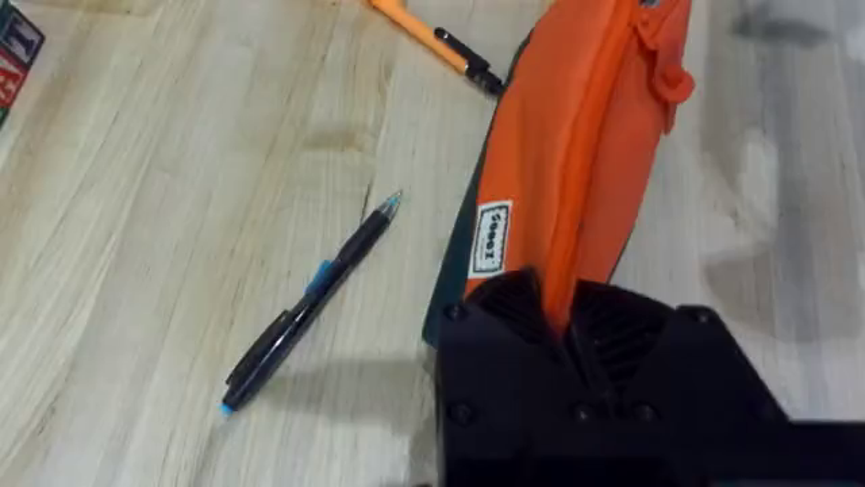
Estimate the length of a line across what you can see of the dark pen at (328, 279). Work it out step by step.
Actual size ≈ 14.3 cm
Edge pixels: (223, 406), (399, 195)
Apparent size = √((399 − 223)² + (406 − 195)²) = 275 px
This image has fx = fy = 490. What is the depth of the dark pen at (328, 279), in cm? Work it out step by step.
Depth = focal length × actual size ÷ apparent size = 490 × 14.3 ÷ 275 = 25.5 cm
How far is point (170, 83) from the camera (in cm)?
32.2
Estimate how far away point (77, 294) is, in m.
0.274
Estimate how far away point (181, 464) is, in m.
0.242
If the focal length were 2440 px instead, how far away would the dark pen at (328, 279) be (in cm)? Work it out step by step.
Depth = focal length × actual size ÷ apparent size = 2440 × 14.3 ÷ 275 = 126.9 cm
